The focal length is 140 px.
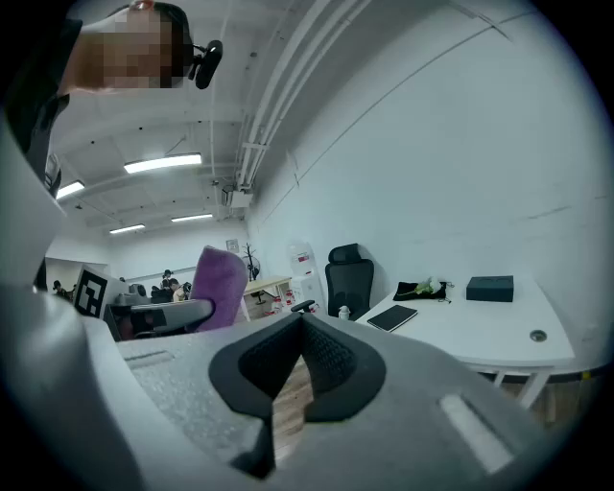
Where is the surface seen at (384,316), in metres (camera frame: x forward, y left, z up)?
(0.625, -0.399, -0.373)

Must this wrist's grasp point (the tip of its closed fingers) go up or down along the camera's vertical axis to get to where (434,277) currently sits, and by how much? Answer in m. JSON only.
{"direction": "down", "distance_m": 0.155}

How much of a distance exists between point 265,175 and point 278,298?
8.260 feet

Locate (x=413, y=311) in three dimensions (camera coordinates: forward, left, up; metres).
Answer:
(0.578, -0.536, -0.340)

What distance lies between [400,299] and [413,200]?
2.092 feet

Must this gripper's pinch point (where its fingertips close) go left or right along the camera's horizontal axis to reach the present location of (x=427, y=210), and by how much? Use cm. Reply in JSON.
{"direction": "right", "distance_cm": 77.9}

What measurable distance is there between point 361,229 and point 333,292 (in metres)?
0.67

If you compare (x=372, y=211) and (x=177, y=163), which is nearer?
(x=372, y=211)

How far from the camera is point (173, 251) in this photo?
3.94 m

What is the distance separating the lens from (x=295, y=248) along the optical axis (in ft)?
6.21

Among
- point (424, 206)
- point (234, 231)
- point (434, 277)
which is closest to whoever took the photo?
point (434, 277)

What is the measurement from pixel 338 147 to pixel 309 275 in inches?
59.80

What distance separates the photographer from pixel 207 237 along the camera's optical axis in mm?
4640

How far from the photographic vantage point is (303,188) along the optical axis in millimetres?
1865

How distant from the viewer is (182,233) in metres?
4.21

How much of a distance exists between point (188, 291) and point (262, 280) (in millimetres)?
1529

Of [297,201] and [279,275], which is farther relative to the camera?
[279,275]

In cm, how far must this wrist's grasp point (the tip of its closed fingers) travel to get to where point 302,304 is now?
128.5

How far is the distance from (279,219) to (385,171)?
2063 mm

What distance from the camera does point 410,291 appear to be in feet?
2.66

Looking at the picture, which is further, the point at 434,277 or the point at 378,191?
the point at 378,191

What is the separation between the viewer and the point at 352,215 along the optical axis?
127.7 centimetres

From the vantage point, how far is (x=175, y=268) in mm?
3880

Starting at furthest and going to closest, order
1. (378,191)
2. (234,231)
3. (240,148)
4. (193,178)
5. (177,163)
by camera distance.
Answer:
(234,231), (193,178), (240,148), (177,163), (378,191)

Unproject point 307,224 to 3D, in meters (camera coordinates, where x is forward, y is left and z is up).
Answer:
(1.936, -0.045, 0.233)

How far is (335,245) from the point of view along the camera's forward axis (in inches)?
60.54

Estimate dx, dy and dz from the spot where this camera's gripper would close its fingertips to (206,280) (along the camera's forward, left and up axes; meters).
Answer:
(0.071, 0.128, 0.000)
